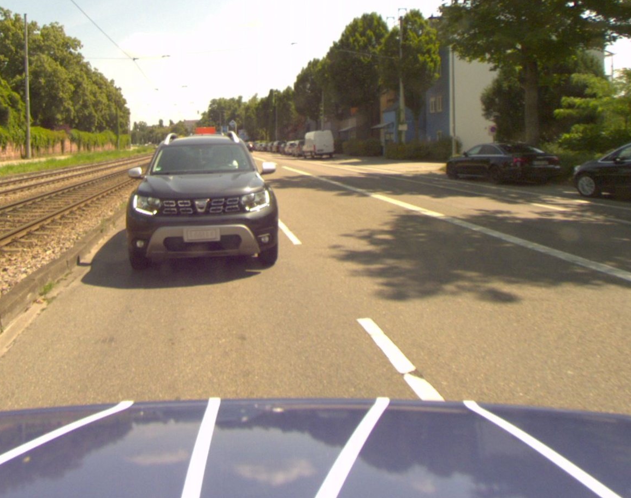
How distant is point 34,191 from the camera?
1558cm

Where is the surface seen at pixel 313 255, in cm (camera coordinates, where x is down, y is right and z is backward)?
(6, -10, -731)

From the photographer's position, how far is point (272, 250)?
18.8ft

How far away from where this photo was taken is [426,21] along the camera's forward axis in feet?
122

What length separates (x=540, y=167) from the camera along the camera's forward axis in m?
17.6

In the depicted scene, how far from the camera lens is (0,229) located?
8863 mm

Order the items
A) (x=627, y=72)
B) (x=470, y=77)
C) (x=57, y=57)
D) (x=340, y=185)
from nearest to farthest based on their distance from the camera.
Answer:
(x=340, y=185) → (x=627, y=72) → (x=470, y=77) → (x=57, y=57)

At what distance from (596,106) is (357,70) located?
24686mm

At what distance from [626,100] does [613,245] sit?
17.3 m

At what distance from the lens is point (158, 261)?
5220 mm

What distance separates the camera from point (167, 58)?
21.9 meters

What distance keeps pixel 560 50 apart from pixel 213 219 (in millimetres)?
19254

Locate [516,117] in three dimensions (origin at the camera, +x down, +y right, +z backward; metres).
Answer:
(-6.98, 10.06, -27.56)

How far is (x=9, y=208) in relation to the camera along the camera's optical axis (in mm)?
11462

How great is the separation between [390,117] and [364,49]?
7131mm

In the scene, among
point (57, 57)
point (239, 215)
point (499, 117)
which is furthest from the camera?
point (57, 57)

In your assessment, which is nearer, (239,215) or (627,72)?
(239,215)

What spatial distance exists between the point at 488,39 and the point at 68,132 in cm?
4450

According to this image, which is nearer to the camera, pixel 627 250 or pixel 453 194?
pixel 627 250

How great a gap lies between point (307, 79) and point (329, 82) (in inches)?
432

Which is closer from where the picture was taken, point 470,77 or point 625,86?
point 625,86

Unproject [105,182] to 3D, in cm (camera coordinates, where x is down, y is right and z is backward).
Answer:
(-269, -891, -1965)

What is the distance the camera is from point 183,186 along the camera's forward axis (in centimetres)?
613
